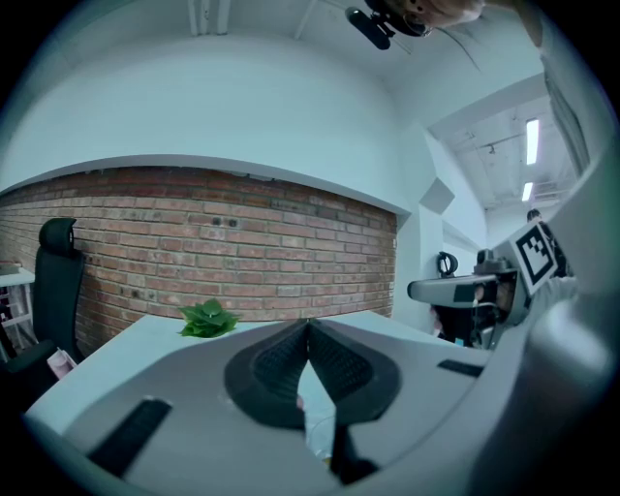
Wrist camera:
direct distance the plant @ 205,319–the brick wall @ 241,263: 12.2 inches
the brick wall @ 241,263 compared to the plant @ 205,319, nearer: The plant
the spot at 236,154 depth estimate: 18.7 inches
line length the spot at 223,287 to the spot at 373,201: 34.9 inches
